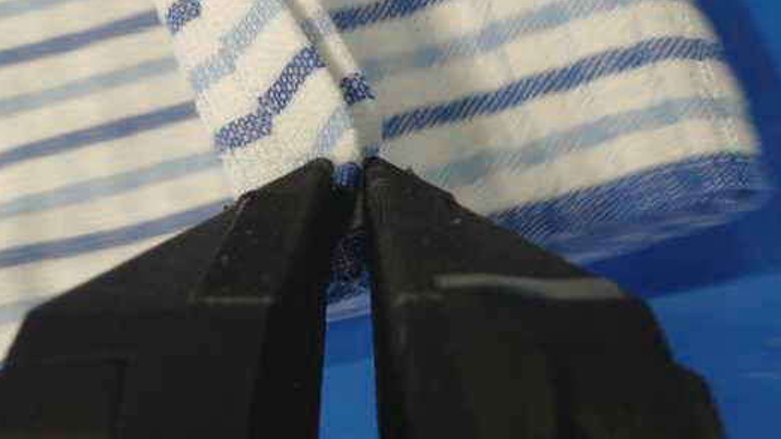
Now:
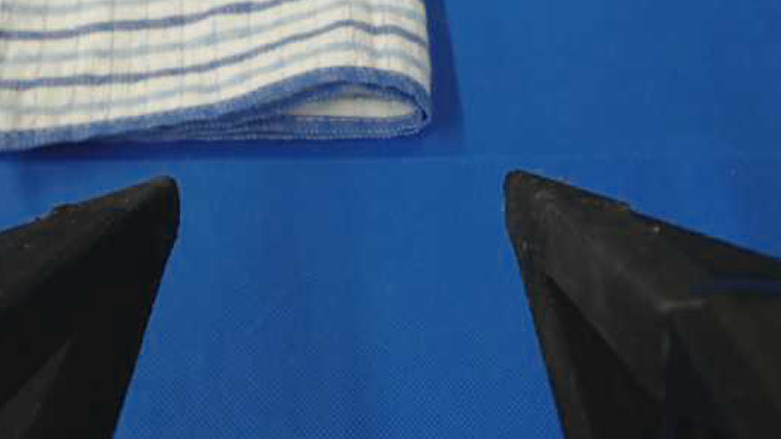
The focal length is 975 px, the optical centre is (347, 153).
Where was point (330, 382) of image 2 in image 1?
out of view
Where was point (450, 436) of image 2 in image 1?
out of view
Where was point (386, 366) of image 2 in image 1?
out of view
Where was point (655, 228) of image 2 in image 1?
on the gripper
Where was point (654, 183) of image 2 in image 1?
out of view
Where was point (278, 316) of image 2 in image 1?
out of view
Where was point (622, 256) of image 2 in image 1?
on the gripper
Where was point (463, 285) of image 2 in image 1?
out of view
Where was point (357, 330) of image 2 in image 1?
out of view
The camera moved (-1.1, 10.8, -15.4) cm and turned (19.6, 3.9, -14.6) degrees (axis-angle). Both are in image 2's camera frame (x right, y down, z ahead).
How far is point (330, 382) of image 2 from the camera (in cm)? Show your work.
Match in image 1: out of view, so can't triangulate
Depth by eye ≈ 29.4 cm
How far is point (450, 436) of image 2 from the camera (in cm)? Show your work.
Match in image 1: out of view, so can't triangulate
Depth by eye ≈ 28.5 cm
